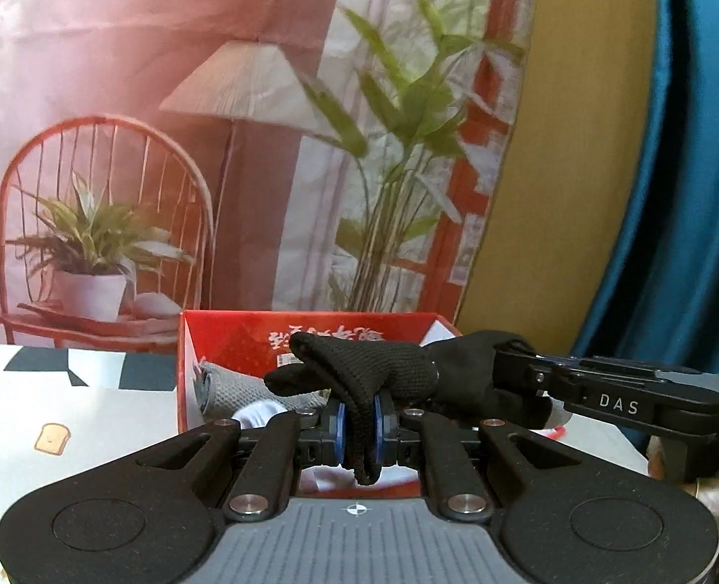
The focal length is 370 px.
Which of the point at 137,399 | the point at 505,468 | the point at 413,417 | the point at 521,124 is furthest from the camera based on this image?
the point at 521,124

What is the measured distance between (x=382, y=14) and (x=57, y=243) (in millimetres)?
618

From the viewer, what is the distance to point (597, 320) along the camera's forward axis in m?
0.639

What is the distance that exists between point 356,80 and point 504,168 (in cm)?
33.1

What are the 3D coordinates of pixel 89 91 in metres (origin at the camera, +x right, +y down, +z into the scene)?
(-0.380, -0.290, 0.356)

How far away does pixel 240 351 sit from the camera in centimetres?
35.5

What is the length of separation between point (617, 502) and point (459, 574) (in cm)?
3.5

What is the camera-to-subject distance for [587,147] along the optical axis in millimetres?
573

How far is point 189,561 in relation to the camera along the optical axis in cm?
4.0

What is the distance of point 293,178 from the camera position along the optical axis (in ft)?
1.758

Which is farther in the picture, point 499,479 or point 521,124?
point 521,124

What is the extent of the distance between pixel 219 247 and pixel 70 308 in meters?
0.286

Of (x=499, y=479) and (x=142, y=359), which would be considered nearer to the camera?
(x=499, y=479)

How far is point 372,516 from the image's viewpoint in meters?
0.056

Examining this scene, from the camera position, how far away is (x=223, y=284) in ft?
1.860

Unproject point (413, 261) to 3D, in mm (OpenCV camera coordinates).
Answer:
(98, -56, 667)

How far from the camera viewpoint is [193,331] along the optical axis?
326 millimetres

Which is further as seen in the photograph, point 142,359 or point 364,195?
point 364,195

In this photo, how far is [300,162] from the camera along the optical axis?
0.528 m

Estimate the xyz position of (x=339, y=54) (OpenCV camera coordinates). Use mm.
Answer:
(-30, -357, 469)

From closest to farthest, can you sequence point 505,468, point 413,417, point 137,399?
point 505,468 < point 413,417 < point 137,399

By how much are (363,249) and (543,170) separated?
38.3 centimetres

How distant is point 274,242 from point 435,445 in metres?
0.523
